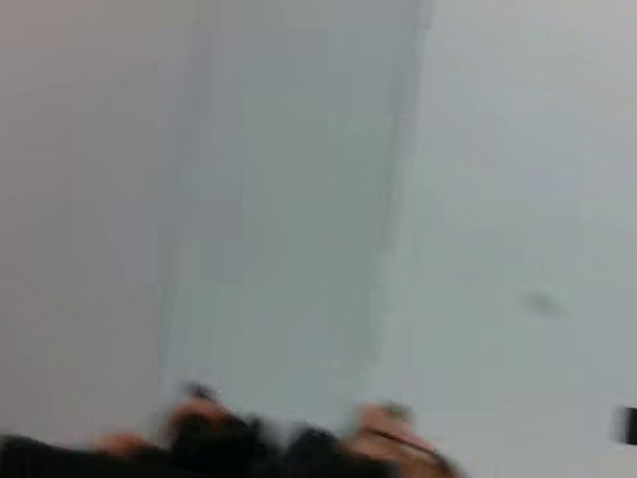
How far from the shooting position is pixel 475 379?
97.4cm

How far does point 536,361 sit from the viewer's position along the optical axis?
945 millimetres

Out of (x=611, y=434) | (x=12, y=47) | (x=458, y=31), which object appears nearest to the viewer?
(x=12, y=47)

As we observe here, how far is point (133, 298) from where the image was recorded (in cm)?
63.6

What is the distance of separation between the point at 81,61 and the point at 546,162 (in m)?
0.589

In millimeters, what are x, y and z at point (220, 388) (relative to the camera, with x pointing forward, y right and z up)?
(738, -90, -137)

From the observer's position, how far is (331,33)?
0.847 meters

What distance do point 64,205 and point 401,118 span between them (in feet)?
1.711

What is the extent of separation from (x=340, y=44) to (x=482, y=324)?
374mm

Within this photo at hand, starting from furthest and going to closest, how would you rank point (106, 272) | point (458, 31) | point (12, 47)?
point (458, 31)
point (106, 272)
point (12, 47)

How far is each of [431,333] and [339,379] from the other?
0.495 ft

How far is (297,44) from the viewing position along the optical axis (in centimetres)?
80.1

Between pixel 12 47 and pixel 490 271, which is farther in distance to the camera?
pixel 490 271

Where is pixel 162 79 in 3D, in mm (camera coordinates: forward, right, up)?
(647, -123, 127)

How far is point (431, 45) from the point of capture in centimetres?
104.1

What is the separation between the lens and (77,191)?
0.581 m

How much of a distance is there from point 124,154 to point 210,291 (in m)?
0.157

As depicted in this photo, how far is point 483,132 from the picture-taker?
3.311ft

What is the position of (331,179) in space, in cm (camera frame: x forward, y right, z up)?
(87.0, 1.4, 6.4)

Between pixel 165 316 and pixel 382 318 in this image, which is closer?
pixel 165 316

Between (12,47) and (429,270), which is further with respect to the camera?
(429,270)

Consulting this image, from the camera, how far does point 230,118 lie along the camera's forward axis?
2.370 ft

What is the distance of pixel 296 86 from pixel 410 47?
0.246m
